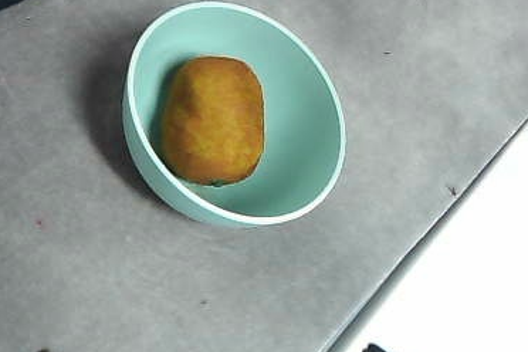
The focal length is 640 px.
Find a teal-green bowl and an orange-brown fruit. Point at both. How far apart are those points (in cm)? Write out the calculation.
Teal-green bowl: at (303, 173), depth ≈ 34.3 cm
Orange-brown fruit: at (213, 121), depth ≈ 32.2 cm
Gap across the image ≈ 5.4 cm
Depth gap = 34.3 - 32.2 = 2.1 cm
Straight-line distance = √(gap across the image² + depth gap²) = √(5.4² + 2.1²) = 5.8 cm
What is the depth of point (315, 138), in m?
0.352
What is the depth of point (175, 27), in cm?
33.0
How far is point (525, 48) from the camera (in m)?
0.532
